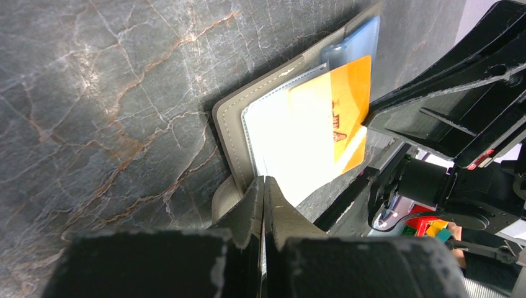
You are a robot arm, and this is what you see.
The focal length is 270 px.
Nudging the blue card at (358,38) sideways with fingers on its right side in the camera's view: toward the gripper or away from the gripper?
Toward the gripper.
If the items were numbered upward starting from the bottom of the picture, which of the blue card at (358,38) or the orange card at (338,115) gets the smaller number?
The orange card.
